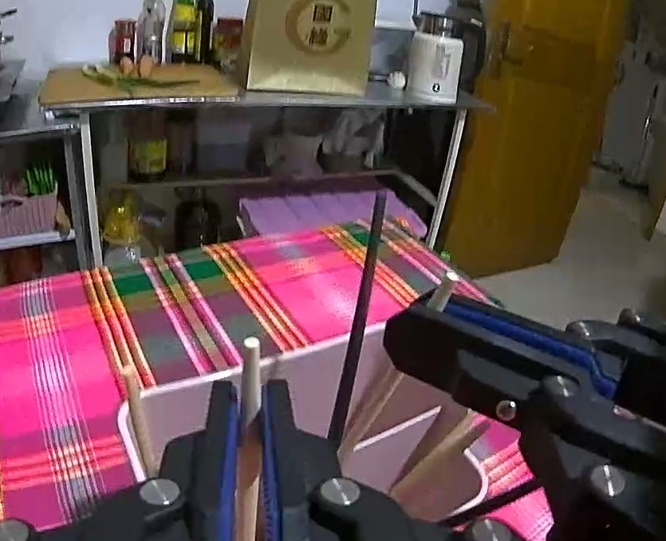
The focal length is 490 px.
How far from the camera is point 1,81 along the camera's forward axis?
824 mm

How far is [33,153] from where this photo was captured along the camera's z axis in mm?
923

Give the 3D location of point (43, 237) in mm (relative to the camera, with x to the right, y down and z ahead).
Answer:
(-655, -78, 978)

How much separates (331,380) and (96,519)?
18.4cm

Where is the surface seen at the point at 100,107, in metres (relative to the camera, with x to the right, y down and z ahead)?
(-0.468, -0.339, 0.886)

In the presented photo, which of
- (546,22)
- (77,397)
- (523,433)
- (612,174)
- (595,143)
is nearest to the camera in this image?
(523,433)

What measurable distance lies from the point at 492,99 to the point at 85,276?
134.9cm

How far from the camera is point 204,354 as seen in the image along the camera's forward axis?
40.1 cm

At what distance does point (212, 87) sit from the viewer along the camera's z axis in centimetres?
104.3

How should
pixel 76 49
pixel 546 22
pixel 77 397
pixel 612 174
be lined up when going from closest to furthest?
pixel 77 397
pixel 76 49
pixel 546 22
pixel 612 174

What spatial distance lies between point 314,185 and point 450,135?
47.5 centimetres

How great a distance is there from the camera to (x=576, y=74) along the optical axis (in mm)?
1577

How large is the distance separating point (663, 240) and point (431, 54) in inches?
100.13

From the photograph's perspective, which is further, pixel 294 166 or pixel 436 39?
pixel 294 166

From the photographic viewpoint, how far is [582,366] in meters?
0.109

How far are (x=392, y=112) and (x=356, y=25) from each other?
2.114 ft

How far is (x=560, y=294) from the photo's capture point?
194.4 cm

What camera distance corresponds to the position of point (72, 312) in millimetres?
406

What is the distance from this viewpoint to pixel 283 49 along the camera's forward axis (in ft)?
3.393

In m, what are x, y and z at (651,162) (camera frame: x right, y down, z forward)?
(2.722, -0.868, 3.421)

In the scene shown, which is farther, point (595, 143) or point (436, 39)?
point (595, 143)

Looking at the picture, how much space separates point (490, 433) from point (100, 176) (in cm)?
125.3

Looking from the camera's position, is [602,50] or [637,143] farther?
[637,143]
